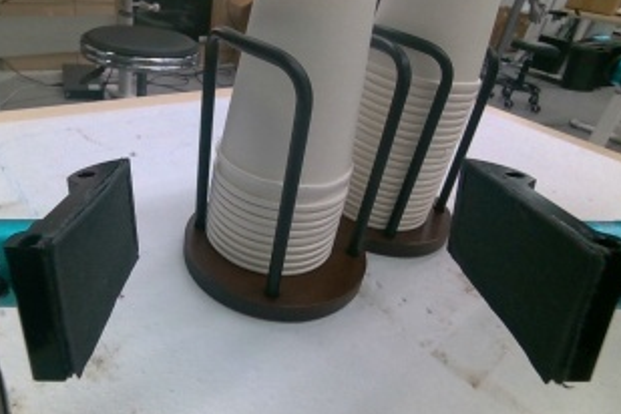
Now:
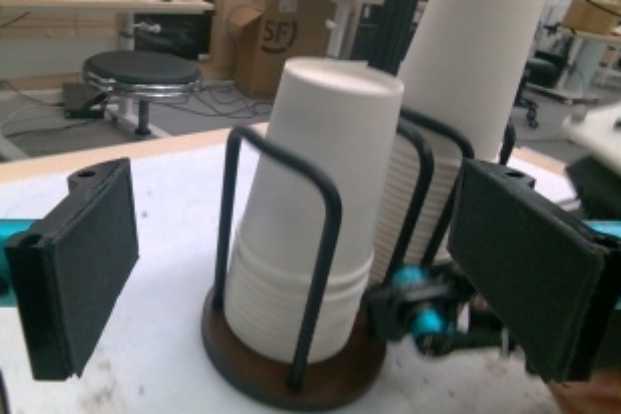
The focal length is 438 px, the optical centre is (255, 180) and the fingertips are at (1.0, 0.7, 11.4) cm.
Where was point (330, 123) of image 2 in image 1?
[305, 19]
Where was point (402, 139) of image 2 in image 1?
[380, 53]
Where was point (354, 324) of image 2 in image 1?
[334, 240]
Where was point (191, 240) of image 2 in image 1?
[178, 176]
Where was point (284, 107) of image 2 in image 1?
[261, 7]
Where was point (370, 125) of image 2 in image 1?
[345, 20]
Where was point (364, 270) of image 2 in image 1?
[343, 181]
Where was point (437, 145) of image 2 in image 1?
[415, 61]
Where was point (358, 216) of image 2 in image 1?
[333, 119]
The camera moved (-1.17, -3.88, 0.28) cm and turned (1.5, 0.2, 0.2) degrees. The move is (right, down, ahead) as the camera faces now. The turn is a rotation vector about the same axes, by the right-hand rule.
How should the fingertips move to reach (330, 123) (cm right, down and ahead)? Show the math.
Same point in image 1: (305, 19)
Lens distortion: small
Corrected for the turn = (305, 19) rotated by (-1.5, -0.2, -0.2) degrees = (302, 32)
Shift in y = 32 - 123 = -91 px
Pixels from centre = 32 - 180 = -148 px
Depth = (focal length · move down - pixels from centre · move ahead) / shift = (438 · (-3.88) - (-148) · 0.28) / (-91) = (-1699.44 - (-41.44)) / (-91) = -1658 / (-91) = 18.2 cm
Right of the camera = (x - centre x) · depth / focal length = (330 - 255) · 18.2 / 438 = 3.1 cm
Down from the camera = (y - centre y) · depth / focal length = (123 - 180) · 18.2 / 438 = -2.4 cm
From the fingertips = (right, down, depth) - fingertips = (3.1, -2.4, 18.2) - (1.0, 0.7, 11.4) = (2.1, -3.1, 6.8) cm
Between the fingers? no
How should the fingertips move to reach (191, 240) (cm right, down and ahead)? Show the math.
Same point in image 1: (178, 176)
Lens distortion: small
Corrected for the turn = (178, 176) rotated by (-1.5, -0.2, -0.2) degrees = (176, 188)
Shift in y = 188 - 240 = -52 px
Pixels from centre = 188 - 180 = 8 px
Depth = (focal length · move down - pixels from centre · move ahead) / shift = (438 · (-3.88) - 8 · 0.28) / (-52) = (-1699.44 - 2.24) / (-52) = -1701.68 / (-52) = 32.7 cm
Right of the camera = (x - centre x) · depth / focal length = (191 - 255) · 32.7 / 438 = -4.8 cm
Down from the camera = (y - centre y) · depth / focal length = (240 - 180) · 32.7 / 438 = 4.5 cm
From the fingertips = (right, down, depth) - fingertips = (-4.8, 4.5, 32.7) - (1.0, 0.7, 11.4) = (-5.8, 3.8, 21.3) cm
Between the fingers? no
